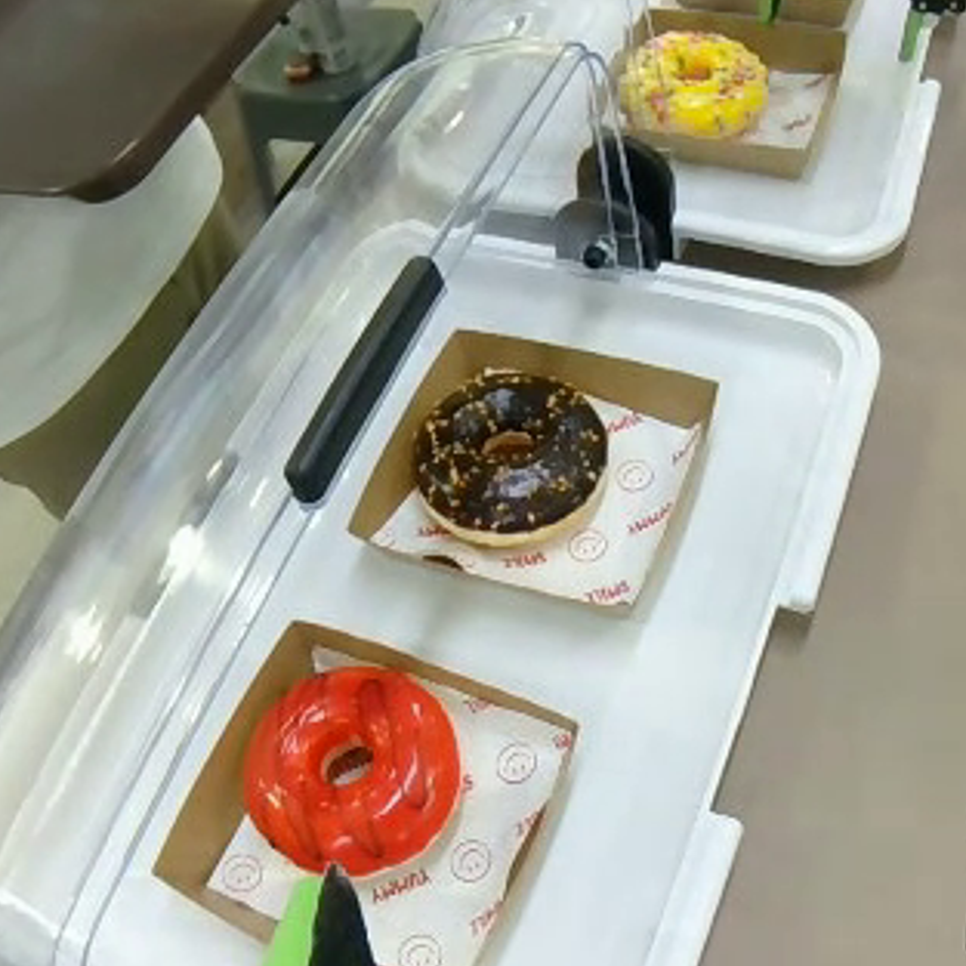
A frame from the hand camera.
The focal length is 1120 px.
What's the length of the vector from the chocolate donut seen at (x=513, y=445) to the red donut seen at (x=368, y=822)? Answer in a sentence.
=> The actual distance between the chocolate donut seen at (x=513, y=445) and the red donut seen at (x=368, y=822) is close to 192 mm.
What's the length of the vector from the dark serving tray seen at (x=47, y=75) to the yellow sprinkled donut seen at (x=689, y=81)? Answer in a sentence.
=> The actual distance between the dark serving tray seen at (x=47, y=75) and the yellow sprinkled donut seen at (x=689, y=81) is close to 386 mm.
Quick check: width of the red donut seen at (x=368, y=822)? Answer in a sentence.
=> For the red donut seen at (x=368, y=822), the width is 89 mm.
Estimate the chocolate donut seen at (x=513, y=445)'s real width, not how big it looks in the image. Answer in a sentence.
=> The span of the chocolate donut seen at (x=513, y=445) from edge to edge is 91 mm.
